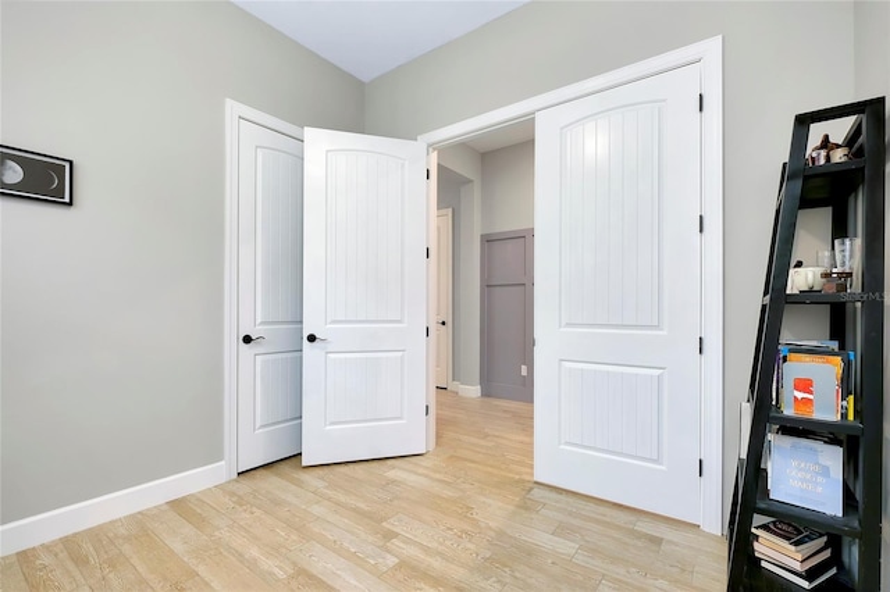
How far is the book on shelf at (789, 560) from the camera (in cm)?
132.8
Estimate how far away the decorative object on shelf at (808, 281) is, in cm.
142.4
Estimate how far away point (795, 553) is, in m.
1.31
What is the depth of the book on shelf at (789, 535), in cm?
135.7
